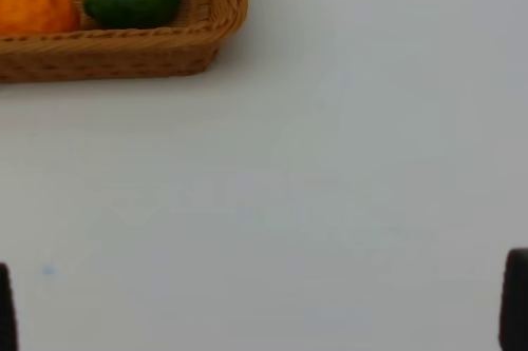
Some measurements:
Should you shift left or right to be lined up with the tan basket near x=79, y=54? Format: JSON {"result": "left"}
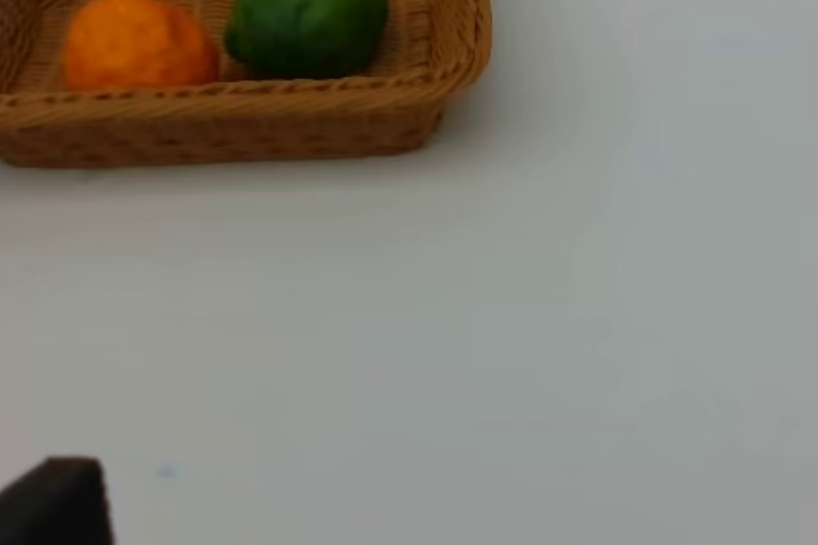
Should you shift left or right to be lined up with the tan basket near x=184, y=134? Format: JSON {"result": "left"}
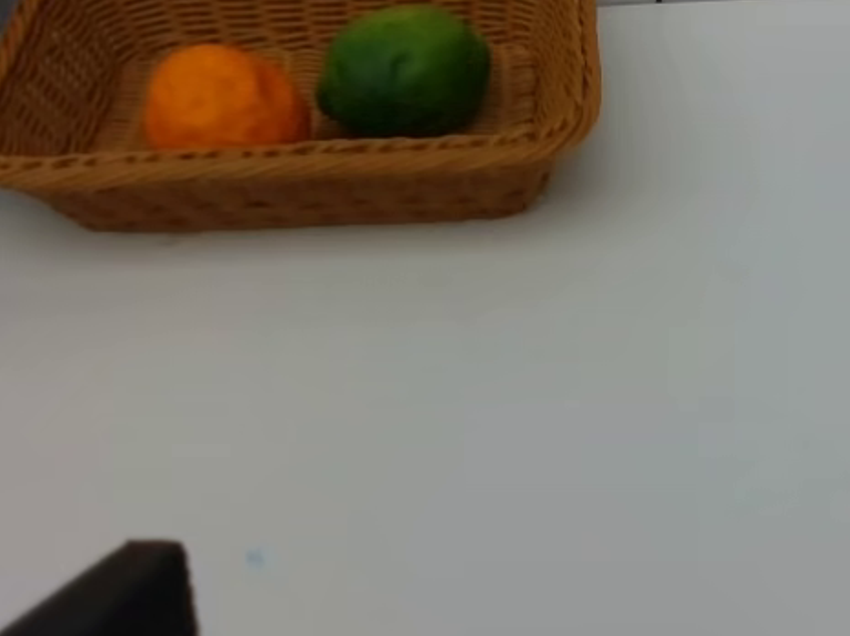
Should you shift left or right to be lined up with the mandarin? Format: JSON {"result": "left"}
